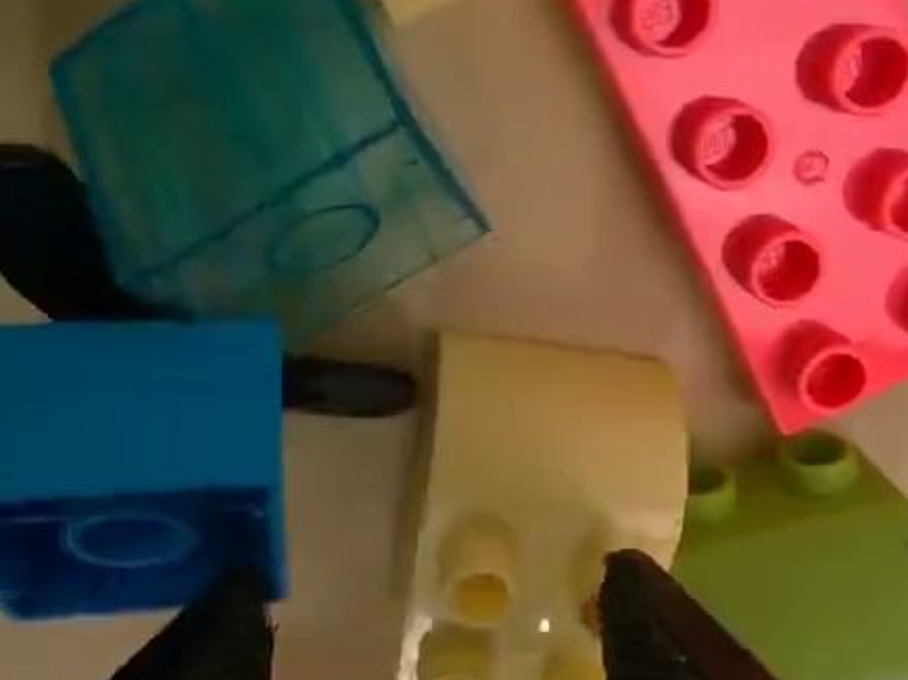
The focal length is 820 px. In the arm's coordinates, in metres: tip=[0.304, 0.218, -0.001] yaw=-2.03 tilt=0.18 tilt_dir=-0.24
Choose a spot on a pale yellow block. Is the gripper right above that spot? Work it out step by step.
Pale yellow block: at (560, 447)
Going straight down, the gripper lands at: (437, 601)
Gap right in the picture ≈ 0.015 m
Gap up in the picture ≈ 0.017 m
Picture right, in the arm's axes = (cos(yaw), sin(yaw)) = (cos(-2.03), sin(-2.03)) = (-0.443, -0.896)
Picture up, in the arm's axes = (-sin(yaw), cos(yaw)) = (0.896, -0.443)
Move = gap right · picture right + gap up · picture up = 0.015 · (-0.443, -0.896) + 0.017 · (0.896, -0.443) = (0.009, -0.021) m
Target = tip + move = (0.304, 0.218) + (0.009, -0.021) = (0.313, 0.197) m
Length of the move = √(0.009² + (-0.021)²) = 0.023 m
Lined up (within 0.02 m)? 0.023 ≥ 0.02, so no
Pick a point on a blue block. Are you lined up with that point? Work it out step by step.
Blue block: at (107, 459)
Going straight down, the gripper lands at: (437, 601)
Gap right in the picture ≈ -0.032 m
Gap up in the picture ≈ 0.023 m
Picture right, in the arm's axes = (cos(yaw), sin(yaw)) = (cos(-2.03), sin(-2.03)) = (-0.443, -0.896)
Picture up, in the arm's axes = (-sin(yaw), cos(yaw)) = (0.896, -0.443)
Move = gap right · picture right + gap up · picture up = -0.032 · (-0.443, -0.896) + 0.023 · (0.896, -0.443) = (0.035, 0.018) m
Target = tip + move = (0.304, 0.218) + (0.035, 0.018) = (0.339, 0.236) m
Length of the move = √(0.035² + 0.018²) = 0.039 m
Lined up (within 0.02 m)? 0.039 ≥ 0.02, so no
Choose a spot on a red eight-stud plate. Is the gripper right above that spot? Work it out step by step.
Red eight-stud plate: at (804, 132)
Going straight down, the gripper lands at: (437, 601)
Gap right in the picture ≈ 0.042 m
Gap up in the picture ≈ 0.053 m
Picture right, in the arm's axes = (cos(yaw), sin(yaw)) = (cos(-2.03), sin(-2.03)) = (-0.443, -0.896)
Picture up, in the arm's axes = (-sin(yaw), cos(yaw)) = (0.896, -0.443)
Move = gap right · picture right + gap up · picture up = 0.042 · (-0.443, -0.896) + 0.053 · (0.896, -0.443) = (0.029, -0.061) m
Target = tip + move = (0.304, 0.218) + (0.029, -0.061) = (0.333, 0.157) m
Length of the move = √(0.029² + (-0.061)²) = 0.068 m
Lined up (within 0.02 m)? 0.068 ≥ 0.02, so no
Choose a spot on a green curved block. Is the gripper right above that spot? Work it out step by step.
Green curved block: at (854, 601)
Going straight down, the gripper lands at: (437, 601)
Gap right in the picture ≈ 0.051 m
Gap up in the picture ≈ -0.002 m
Picture right, in the arm's axes = (cos(yaw), sin(yaw)) = (cos(-2.03), sin(-2.03)) = (-0.443, -0.896)
Picture up, in the arm's axes = (-sin(yaw), cos(yaw)) = (0.896, -0.443)
Move = gap right · picture right + gap up · picture up = 0.051 · (-0.443, -0.896) + (-0.002) · (0.896, -0.443) = (-0.024, -0.045) m
Target = tip + move = (0.304, 0.218) + (-0.024, -0.045) = (0.280, 0.173) m
Length of the move = √((-0.024)² + (-0.045)²) = 0.051 m
Lined up (within 0.02 m)? 0.051 ≥ 0.02, so no
